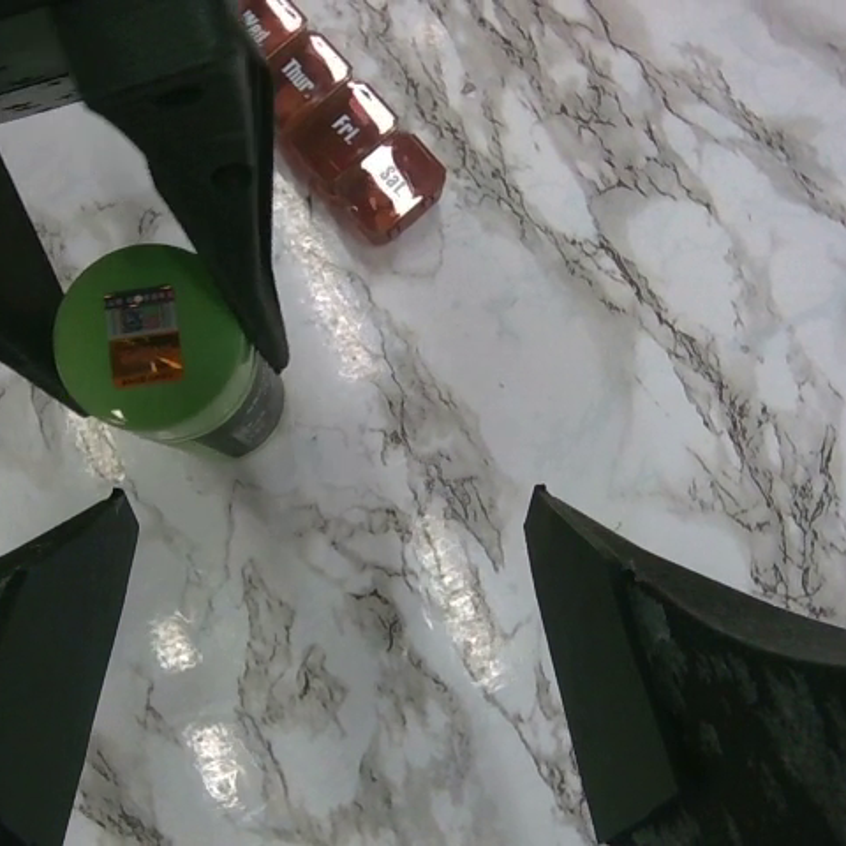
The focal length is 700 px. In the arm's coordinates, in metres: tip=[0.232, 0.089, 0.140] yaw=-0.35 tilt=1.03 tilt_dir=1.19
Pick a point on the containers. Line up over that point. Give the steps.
Containers: at (348, 124)
Where the gripper would land: (322, 526)
Offset right in the image ≈ 0.010 m
Offset up in the image ≈ 0.157 m
Image right, in the arm's axes = (cos(yaw), sin(yaw)) = (cos(-0.35), sin(-0.35)) = (0.939, -0.343)
Image up, in the arm's axes = (-sin(yaw), cos(yaw)) = (0.343, 0.939)
Move = offset right × image right + offset up × image up = 0.010 × (0.939, -0.343) + 0.157 × (0.343, 0.939) = (0.063, 0.144) m
New position = tip + move = (0.232, 0.089) + (0.063, 0.144) = (0.295, 0.233) m
Distance to move = √(0.063² + 0.144²) = 0.157 m
Lined up before the move (within 0.02 m)? 0.157 ≥ 0.02, so no
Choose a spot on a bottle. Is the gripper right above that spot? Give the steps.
Bottle: at (154, 353)
Where the gripper would land: (322, 526)
Offset right in the image ≈ -0.043 m
Offset up in the image ≈ 0.041 m
Image right, in the arm's axes = (cos(yaw), sin(yaw)) = (cos(-0.35), sin(-0.35)) = (0.939, -0.343)
Image up, in the arm's axes = (-sin(yaw), cos(yaw)) = (0.343, 0.939)
Move = offset right × image right + offset up × image up = -0.043 × (0.939, -0.343) + 0.041 × (0.343, 0.939) = (-0.026, 0.053) m
New position = tip + move = (0.232, 0.089) + (-0.026, 0.053) = (0.206, 0.142) m
Distance to move = √((-0.026)² + 0.053²) = 0.059 m
Lined up (within 0.02 m)? 0.059 ≥ 0.02, so no
